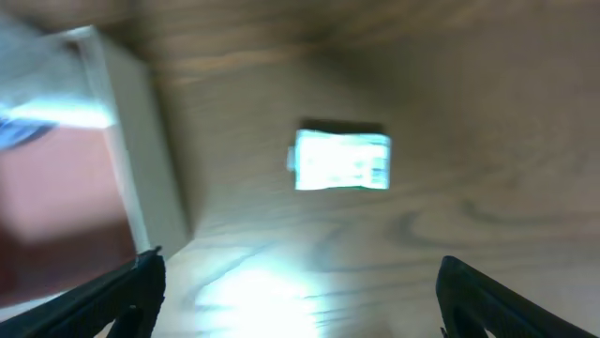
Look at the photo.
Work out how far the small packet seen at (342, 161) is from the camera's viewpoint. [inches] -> 11.5 inches
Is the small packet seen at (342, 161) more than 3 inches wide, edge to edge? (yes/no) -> no
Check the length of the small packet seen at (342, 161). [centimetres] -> 10.4 centimetres
